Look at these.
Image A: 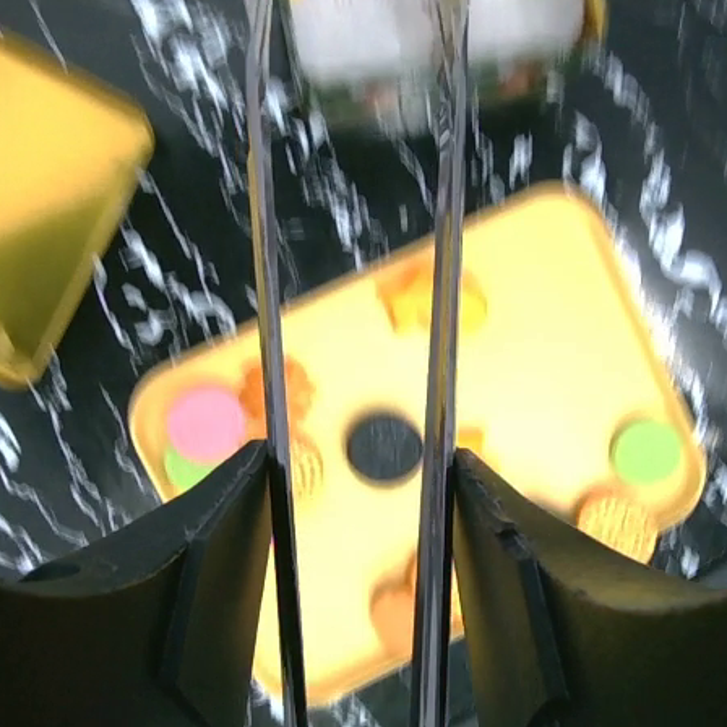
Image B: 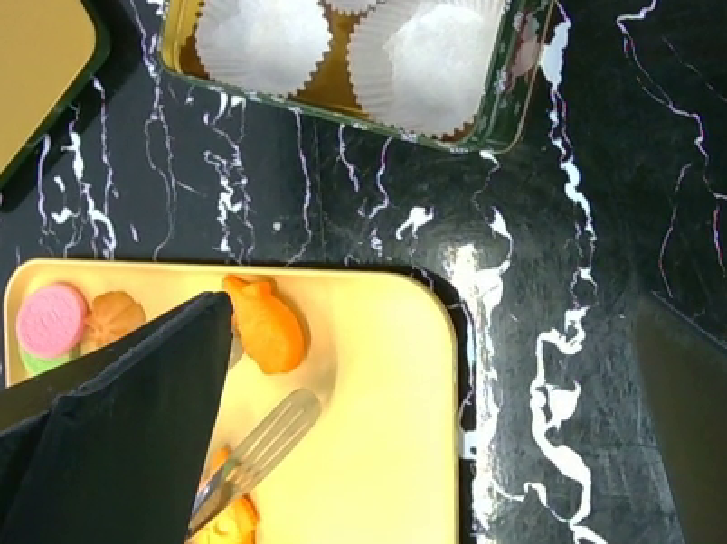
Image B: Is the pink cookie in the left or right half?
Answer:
left
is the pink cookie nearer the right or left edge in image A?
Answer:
left
